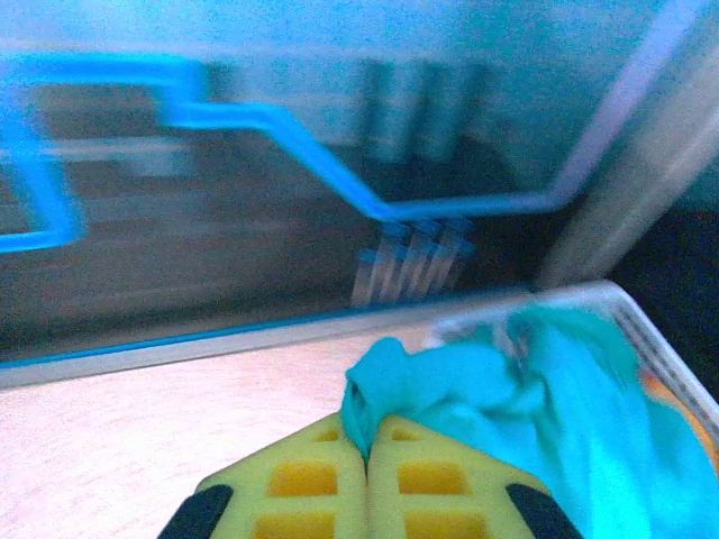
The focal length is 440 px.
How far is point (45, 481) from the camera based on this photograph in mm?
369

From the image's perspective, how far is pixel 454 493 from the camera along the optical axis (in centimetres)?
7.1

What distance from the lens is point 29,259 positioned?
0.353 metres

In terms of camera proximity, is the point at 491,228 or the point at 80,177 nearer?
the point at 80,177

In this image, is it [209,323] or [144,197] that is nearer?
[144,197]

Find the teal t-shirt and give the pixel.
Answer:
(539, 382)

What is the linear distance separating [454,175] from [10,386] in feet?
1.528

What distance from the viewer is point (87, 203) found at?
328 millimetres

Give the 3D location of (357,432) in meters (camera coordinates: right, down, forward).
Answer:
(-0.001, 0.028, 0.078)

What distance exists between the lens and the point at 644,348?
1.576 feet

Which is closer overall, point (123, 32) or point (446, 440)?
point (446, 440)

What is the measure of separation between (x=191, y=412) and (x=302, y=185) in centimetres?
24.4

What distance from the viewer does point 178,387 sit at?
0.437 metres

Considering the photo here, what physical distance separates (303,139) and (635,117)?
319mm

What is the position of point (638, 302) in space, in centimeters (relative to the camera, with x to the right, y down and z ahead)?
(32.0, 3.3, 50.2)

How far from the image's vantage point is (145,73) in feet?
0.889

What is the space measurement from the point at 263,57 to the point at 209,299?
9.99 inches

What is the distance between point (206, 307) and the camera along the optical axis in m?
0.459
